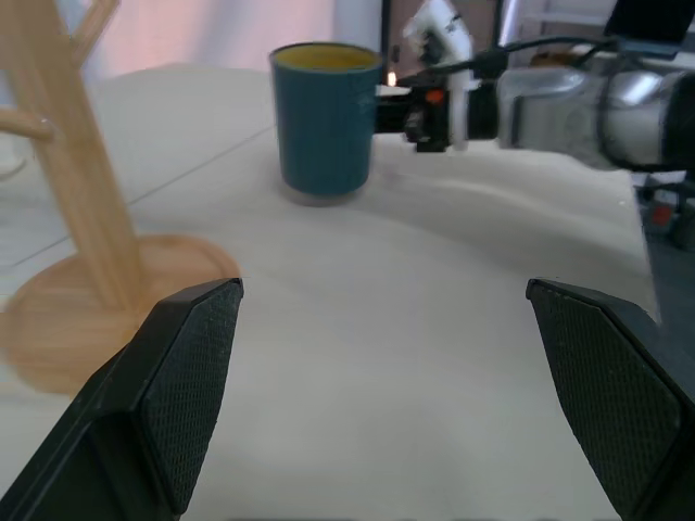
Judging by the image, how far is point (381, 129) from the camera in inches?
14.86

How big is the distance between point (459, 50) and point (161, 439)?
338mm

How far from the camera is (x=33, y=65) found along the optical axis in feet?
0.560

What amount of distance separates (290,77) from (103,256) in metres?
0.186

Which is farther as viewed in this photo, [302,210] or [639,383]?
[302,210]

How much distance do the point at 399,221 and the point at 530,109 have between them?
0.130 meters

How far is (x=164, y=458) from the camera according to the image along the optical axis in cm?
6.3

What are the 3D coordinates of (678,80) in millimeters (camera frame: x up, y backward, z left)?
(117, -270, -210)

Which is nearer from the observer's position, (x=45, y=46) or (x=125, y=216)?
(x=45, y=46)

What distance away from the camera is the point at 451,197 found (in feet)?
1.233

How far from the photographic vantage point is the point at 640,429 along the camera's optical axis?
0.208 feet

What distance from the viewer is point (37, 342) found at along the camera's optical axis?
0.222 meters

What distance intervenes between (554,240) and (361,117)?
17.4cm

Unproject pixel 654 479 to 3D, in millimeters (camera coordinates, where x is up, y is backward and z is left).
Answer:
(-31, -60, -43)

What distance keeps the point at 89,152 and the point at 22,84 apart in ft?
0.119

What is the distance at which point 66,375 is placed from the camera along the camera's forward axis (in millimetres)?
212

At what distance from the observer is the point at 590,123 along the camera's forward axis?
29.9 cm

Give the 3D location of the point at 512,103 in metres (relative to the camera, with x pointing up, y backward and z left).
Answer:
(0.123, -0.327, -0.126)

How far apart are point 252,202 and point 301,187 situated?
4.4cm

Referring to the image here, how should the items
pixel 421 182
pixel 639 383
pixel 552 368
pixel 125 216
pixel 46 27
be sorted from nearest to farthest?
pixel 639 383 → pixel 552 368 → pixel 46 27 → pixel 125 216 → pixel 421 182

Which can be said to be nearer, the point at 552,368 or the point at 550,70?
the point at 552,368

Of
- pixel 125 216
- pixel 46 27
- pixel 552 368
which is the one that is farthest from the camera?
pixel 125 216

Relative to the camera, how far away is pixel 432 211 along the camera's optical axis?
1.166ft
